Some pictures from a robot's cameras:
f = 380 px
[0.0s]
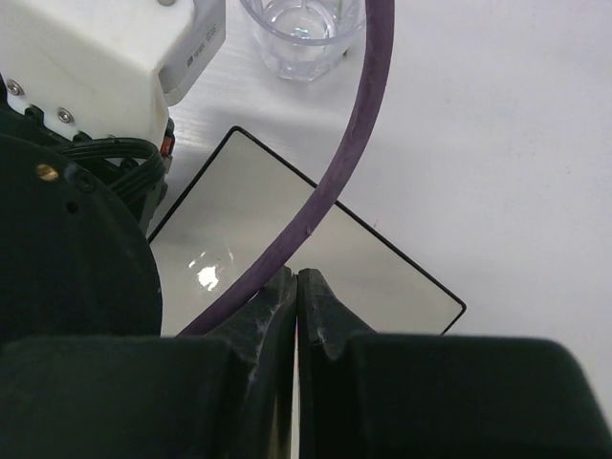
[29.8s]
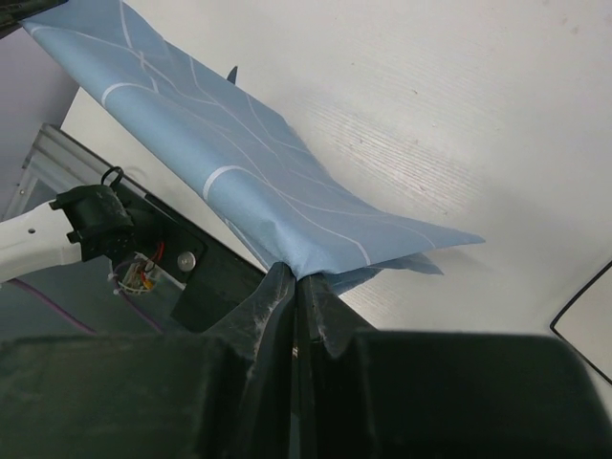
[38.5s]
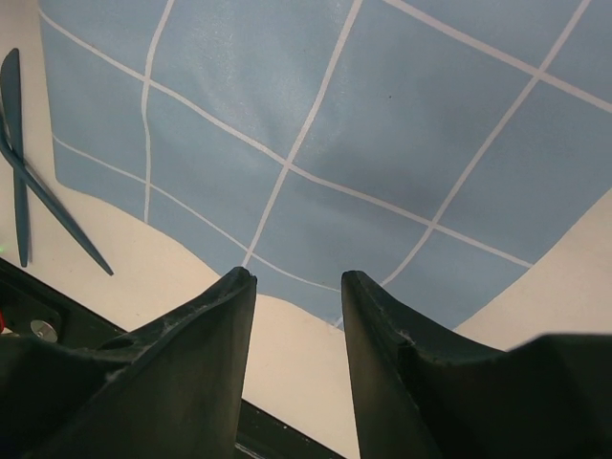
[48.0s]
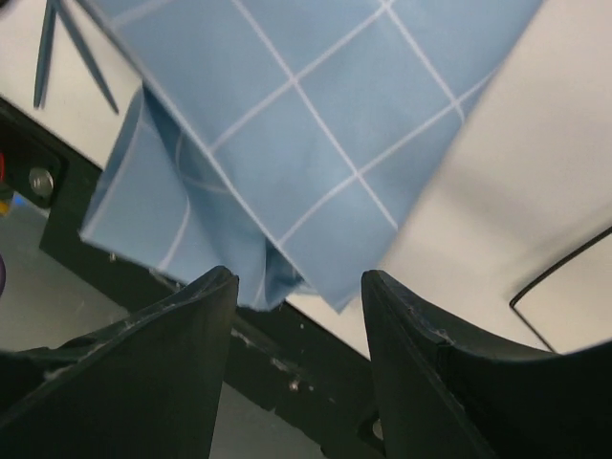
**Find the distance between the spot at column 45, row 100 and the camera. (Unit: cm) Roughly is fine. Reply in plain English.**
About 37 centimeters.

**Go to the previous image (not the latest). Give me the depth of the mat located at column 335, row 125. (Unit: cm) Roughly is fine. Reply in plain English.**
Its depth is about 21 centimeters.

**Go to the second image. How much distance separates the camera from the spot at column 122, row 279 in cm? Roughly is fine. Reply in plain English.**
Its depth is about 59 centimeters.

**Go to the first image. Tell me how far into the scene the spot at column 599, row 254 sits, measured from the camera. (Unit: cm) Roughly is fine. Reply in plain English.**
About 31 centimeters.

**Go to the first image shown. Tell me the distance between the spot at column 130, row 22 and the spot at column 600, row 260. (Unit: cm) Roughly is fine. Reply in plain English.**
I'd say 37 centimeters.

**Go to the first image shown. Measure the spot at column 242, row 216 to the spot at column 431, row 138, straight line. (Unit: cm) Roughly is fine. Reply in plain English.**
Straight line: 16 centimeters.

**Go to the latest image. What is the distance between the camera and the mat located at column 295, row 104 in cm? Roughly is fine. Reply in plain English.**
Roughly 26 centimeters from the viewpoint.

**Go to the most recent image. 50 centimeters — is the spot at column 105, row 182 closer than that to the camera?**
Yes.

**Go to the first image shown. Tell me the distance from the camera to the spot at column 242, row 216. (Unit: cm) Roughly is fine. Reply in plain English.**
That's 28 centimeters.

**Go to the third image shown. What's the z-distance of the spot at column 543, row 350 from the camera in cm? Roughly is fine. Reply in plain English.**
That's 3 centimeters.

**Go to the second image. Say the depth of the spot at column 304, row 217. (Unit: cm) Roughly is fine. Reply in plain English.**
Roughly 16 centimeters from the viewpoint.

